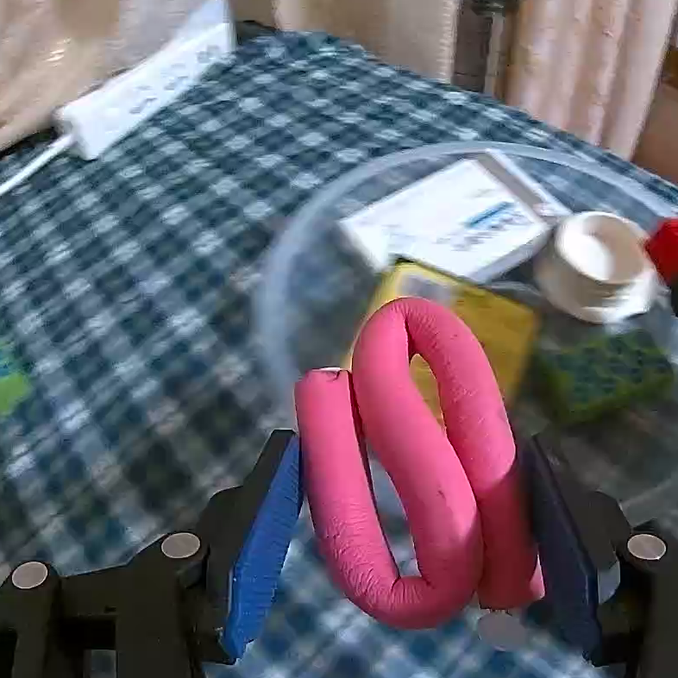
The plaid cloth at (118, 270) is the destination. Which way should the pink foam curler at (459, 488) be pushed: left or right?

left

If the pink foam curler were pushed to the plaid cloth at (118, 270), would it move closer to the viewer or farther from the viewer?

farther

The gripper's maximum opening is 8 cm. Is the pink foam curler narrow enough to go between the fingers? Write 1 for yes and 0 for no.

1

